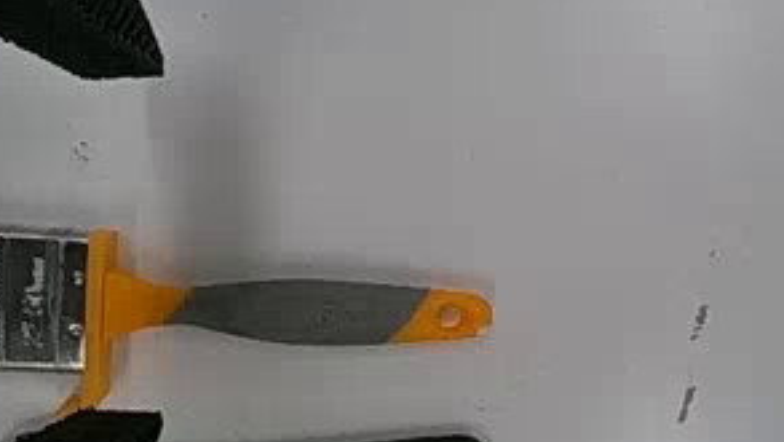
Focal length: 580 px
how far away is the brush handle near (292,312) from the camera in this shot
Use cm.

20.5 cm or so.

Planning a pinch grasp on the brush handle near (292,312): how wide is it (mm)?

Maybe 22 mm.

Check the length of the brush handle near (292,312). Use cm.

It comes to about 11.4 cm.

